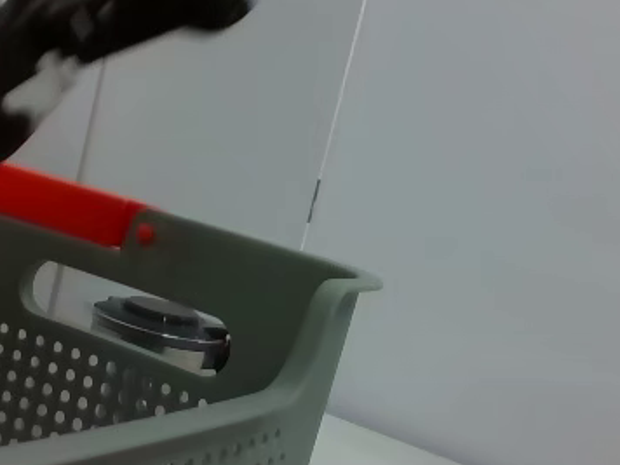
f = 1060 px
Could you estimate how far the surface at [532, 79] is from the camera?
Around 37.2 inches.
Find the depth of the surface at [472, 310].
Around 37.7 inches.
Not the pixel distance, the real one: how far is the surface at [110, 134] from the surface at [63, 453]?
approx 19.3 inches
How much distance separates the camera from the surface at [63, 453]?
It's roughly 8.9 inches from the lens.
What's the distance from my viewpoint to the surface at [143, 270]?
Around 18.3 inches.
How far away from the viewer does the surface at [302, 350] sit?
It's about 13.4 inches away.
